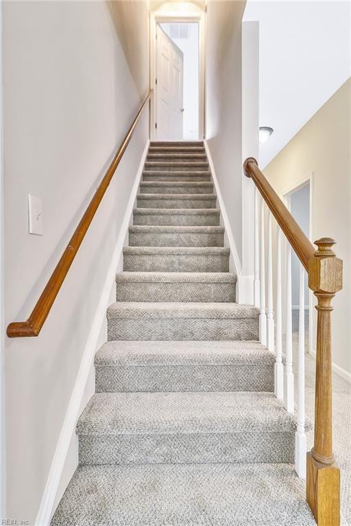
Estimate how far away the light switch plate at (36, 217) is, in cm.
88.9
